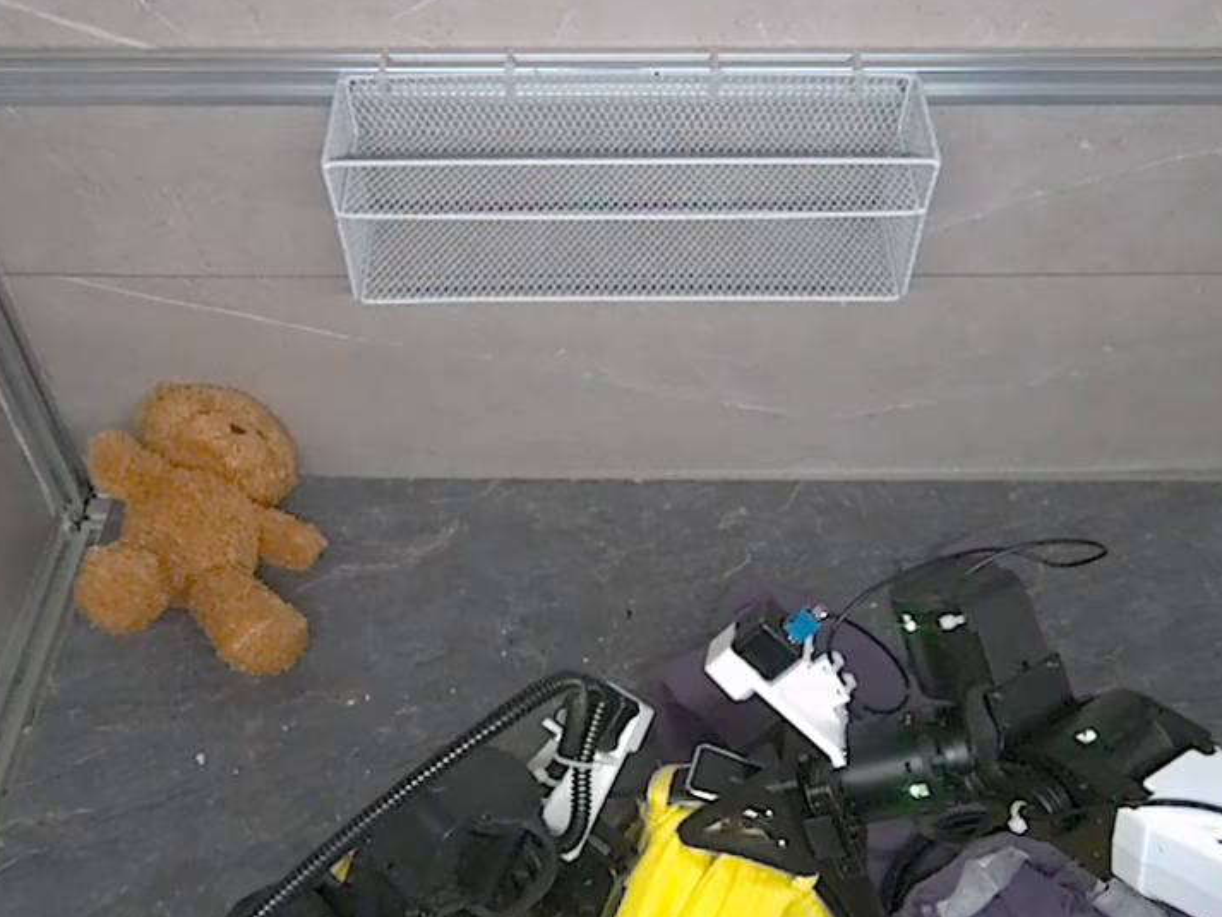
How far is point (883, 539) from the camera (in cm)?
119.1
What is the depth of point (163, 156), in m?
1.00
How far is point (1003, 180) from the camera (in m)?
1.02
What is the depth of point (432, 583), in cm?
115.7
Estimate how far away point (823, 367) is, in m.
1.17
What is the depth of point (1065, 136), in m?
0.99
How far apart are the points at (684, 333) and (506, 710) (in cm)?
69.2
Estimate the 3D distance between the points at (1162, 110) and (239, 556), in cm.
84.4
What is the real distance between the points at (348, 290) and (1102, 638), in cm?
71.5
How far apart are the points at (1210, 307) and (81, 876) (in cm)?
106.4
